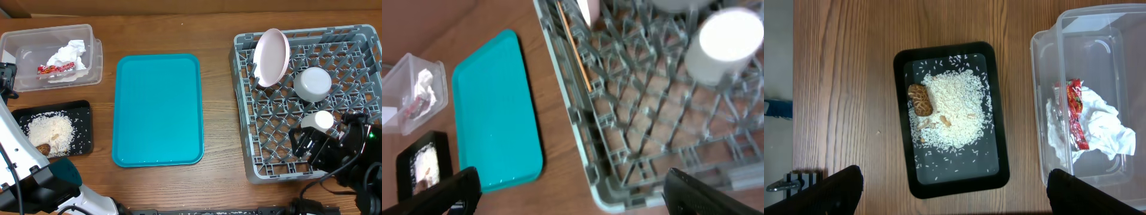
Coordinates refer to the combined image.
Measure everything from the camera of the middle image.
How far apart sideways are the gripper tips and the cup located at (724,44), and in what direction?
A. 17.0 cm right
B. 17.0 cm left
A. 17.0 cm right

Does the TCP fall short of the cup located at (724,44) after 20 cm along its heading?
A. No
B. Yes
A. No

